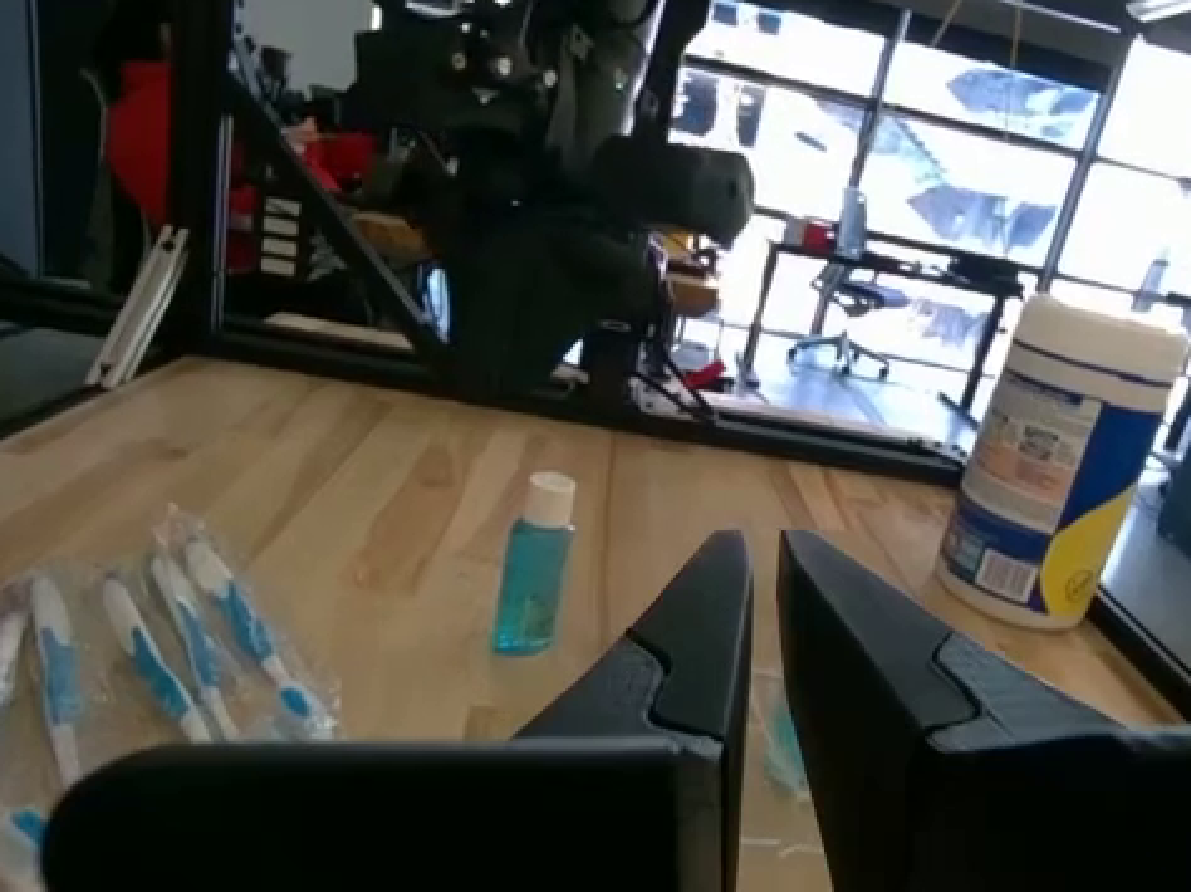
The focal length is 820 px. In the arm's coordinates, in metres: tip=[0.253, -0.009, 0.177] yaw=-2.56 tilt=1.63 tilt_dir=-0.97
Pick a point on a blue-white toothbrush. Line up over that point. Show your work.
Blue-white toothbrush: at (209, 574)
Going straight down, the gripper lands: below the picture
Offset right in the picture ≈ -0.224 m
Offset up in the picture ≈ 0.265 m
Picture right, in the arm's axes = (cos(yaw), sin(yaw)) = (cos(-2.56), sin(-2.56)) = (-0.836, -0.549)
Picture up, in the arm's axes = (-sin(yaw), cos(yaw)) = (0.549, -0.836)
Move = offset right * picture right + offset up * picture up = -0.224 * (-0.836, -0.549) + 0.265 * (0.549, -0.836) = (0.333, -0.099) m
Target = tip + move = (0.253, -0.009) + (0.333, -0.099) = (0.586, -0.108) m
Distance to move = sqrt(0.333^2 + (-0.099)^2) = 0.347 m
Lined up to begin with (within 0.02 m)? 0.347 >= 0.02, so no
